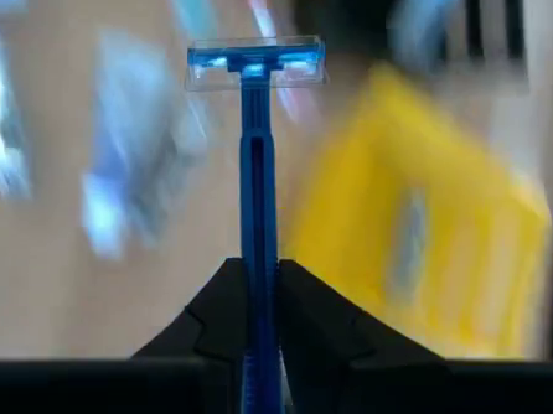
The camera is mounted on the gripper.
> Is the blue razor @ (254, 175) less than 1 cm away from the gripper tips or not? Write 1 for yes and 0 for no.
0
